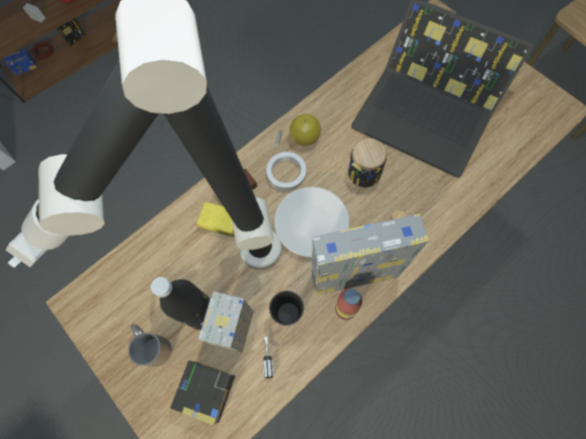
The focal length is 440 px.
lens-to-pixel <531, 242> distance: 196.3 centimetres
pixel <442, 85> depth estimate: 116.0 centimetres
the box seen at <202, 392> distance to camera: 88.4 centimetres
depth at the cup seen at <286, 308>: 99.5 centimetres
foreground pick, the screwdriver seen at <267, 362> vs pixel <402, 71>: the screwdriver seen at <267, 362>
